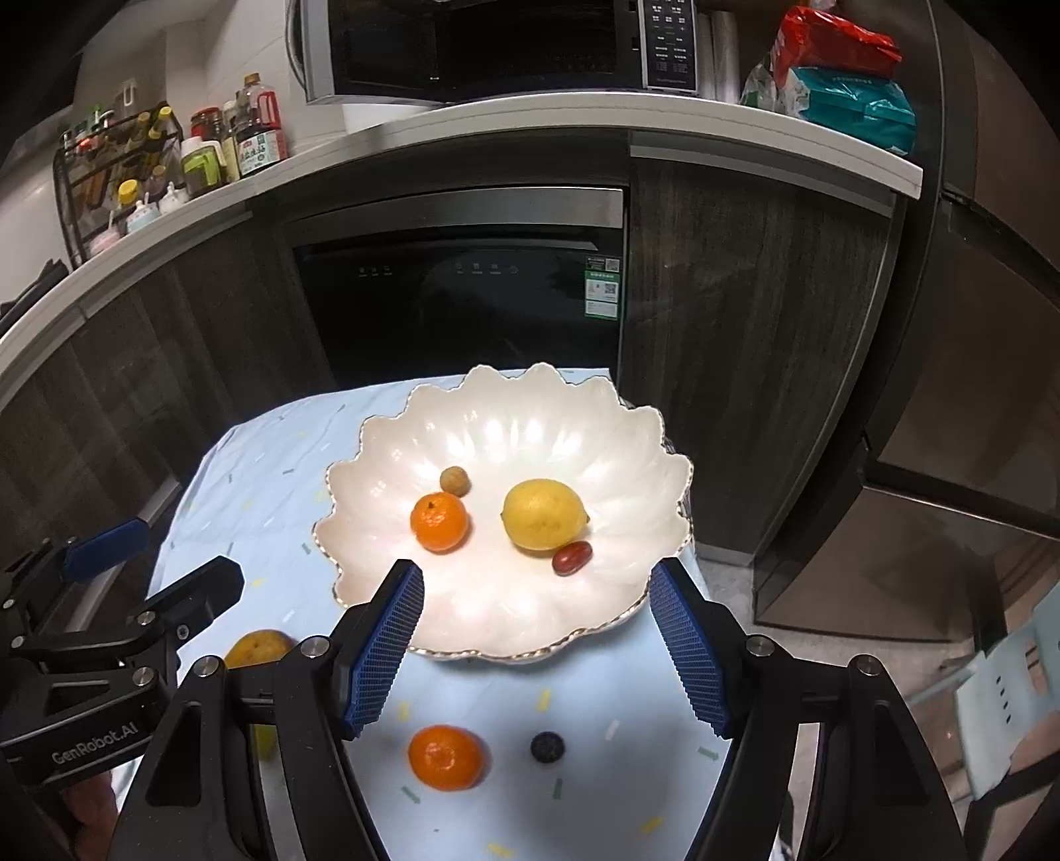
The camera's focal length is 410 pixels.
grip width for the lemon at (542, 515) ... 5.8 cm
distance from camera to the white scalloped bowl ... 28.4 cm
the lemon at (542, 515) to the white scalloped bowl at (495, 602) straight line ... 7.4 cm
